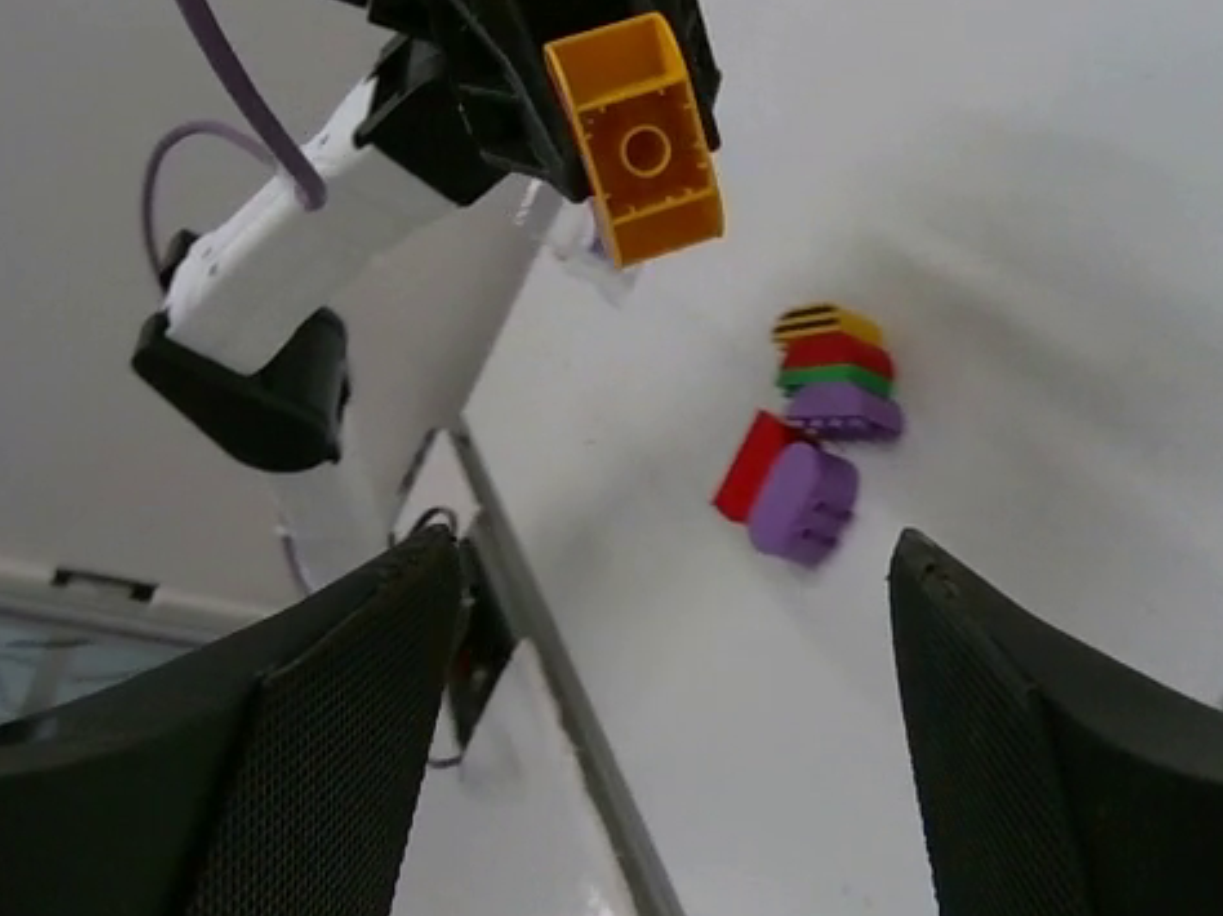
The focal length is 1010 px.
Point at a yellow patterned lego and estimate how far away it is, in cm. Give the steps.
Location: (623, 73)
Opposite edges: (604, 26), (674, 250)
Span in the image = sqrt((674 - 604)^2 + (250 - 26)^2) = 235 px
Actual span: about 6.1 cm
Depth = focal length * actual span / span in the image = 1010 * 6.1 / 235 = 26.2 cm
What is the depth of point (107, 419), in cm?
101.4
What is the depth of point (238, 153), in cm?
95.6
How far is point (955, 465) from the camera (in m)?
0.485
